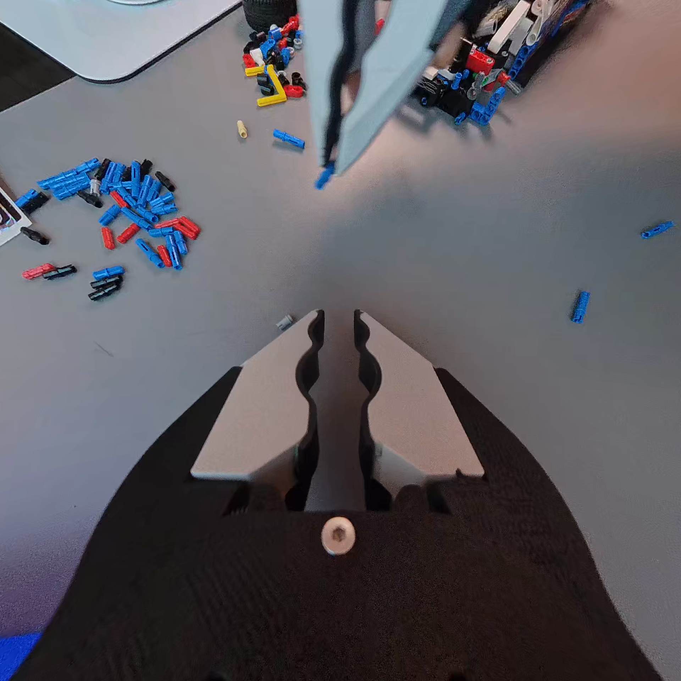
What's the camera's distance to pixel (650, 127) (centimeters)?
about 25 cm
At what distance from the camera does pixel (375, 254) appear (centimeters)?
about 20 cm
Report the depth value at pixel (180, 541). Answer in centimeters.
about 5 cm
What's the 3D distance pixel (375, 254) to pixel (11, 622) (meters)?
about 0.26 m
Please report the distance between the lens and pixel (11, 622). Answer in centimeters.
about 13 cm
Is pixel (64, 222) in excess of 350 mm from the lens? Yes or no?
no
